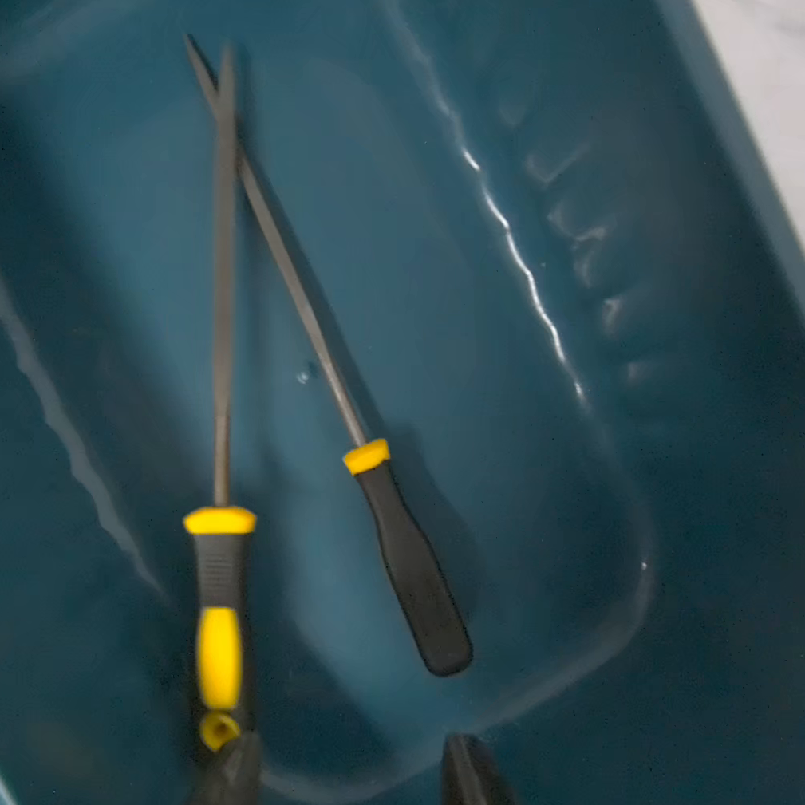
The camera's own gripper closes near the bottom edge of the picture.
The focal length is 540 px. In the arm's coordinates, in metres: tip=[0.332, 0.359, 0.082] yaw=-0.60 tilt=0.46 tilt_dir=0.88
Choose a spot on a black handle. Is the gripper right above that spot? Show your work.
Black handle: at (406, 563)
Spot straight below the gripper: (349, 645)
Offset right in the picture ~ 0.015 m
Offset up in the picture ~ 0.025 m
Picture right, in the arm's axes = (cos(yaw), sin(yaw)) = (cos(-0.60), sin(-0.60)) = (0.825, -0.565)
Picture up, in the arm's axes = (-sin(yaw), cos(yaw)) = (0.565, 0.825)
Move = offset right * picture right + offset up * picture up = 0.015 * (0.825, -0.565) + 0.025 * (0.565, 0.825) = (0.026, 0.012) m
Goal = tip + move = (0.332, 0.359) + (0.026, 0.012) = (0.358, 0.371) m
Distance to move = sqrt(0.026**2 + 0.012**2) = 0.029 m
Lined up (within 0.02 m)? 0.029 >= 0.02, so no
